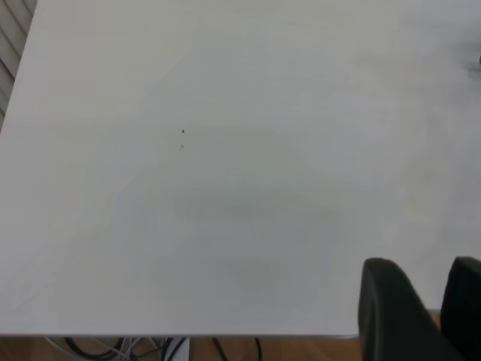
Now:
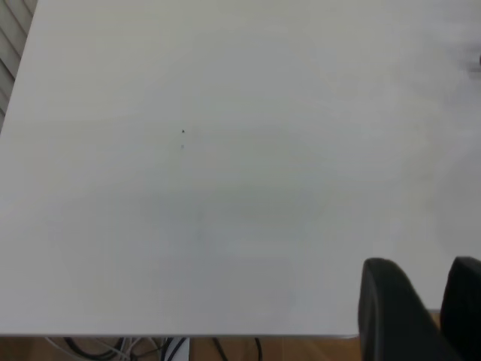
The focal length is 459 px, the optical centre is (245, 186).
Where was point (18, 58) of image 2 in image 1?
[18, 57]
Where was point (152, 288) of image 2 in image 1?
[152, 288]
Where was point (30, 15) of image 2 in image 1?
[30, 15]
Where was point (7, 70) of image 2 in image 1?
[7, 69]
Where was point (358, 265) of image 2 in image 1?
[359, 265]
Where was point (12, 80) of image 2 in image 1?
[12, 79]
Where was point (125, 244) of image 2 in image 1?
[125, 244]
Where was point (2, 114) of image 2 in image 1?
[2, 114]
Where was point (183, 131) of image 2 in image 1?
[182, 131]
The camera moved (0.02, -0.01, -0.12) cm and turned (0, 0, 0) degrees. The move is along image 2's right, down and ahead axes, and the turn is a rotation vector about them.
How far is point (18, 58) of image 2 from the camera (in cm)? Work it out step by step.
In image 1: (18, 57)
Lens distortion: small
Without the rotation = (18, 57) rotated by (0, 0, 0) degrees = (18, 57)
Parallax in y = 57 - 58 = -1 px, too small to triangulate
Depth ~ 65.0 cm
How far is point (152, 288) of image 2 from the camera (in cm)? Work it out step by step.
In image 1: (152, 288)
Lens distortion: small
Without the rotation = (152, 288) rotated by (0, 0, 0) degrees = (152, 288)
Parallax in x = 152 - 152 = 0 px, too small to triangulate
Depth ~ 47.2 cm
